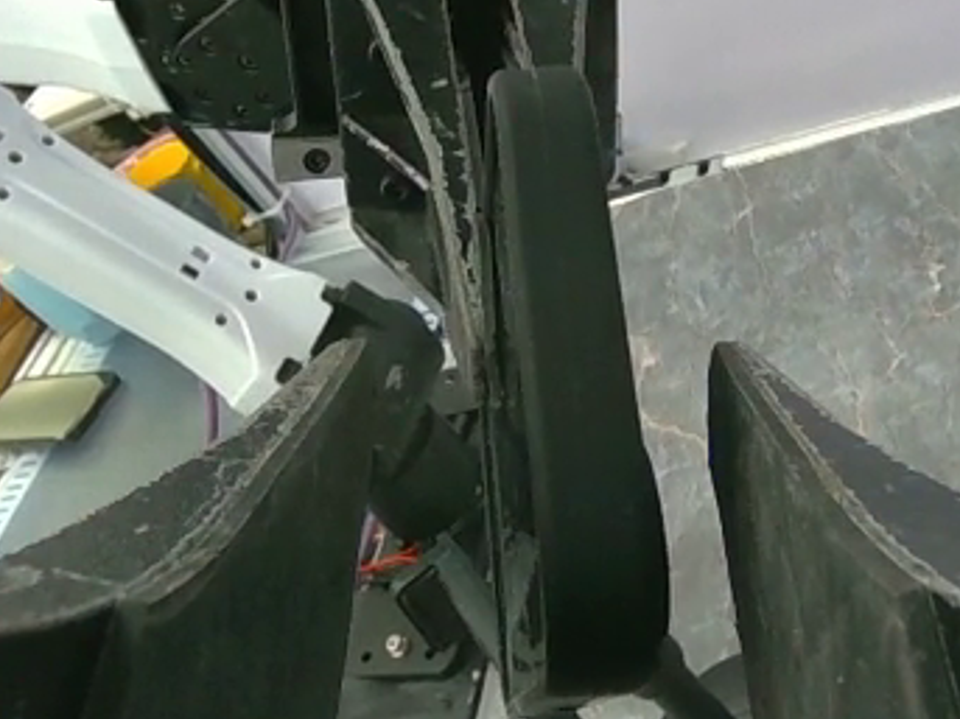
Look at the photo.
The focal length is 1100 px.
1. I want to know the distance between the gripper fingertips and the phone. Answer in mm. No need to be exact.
33 mm
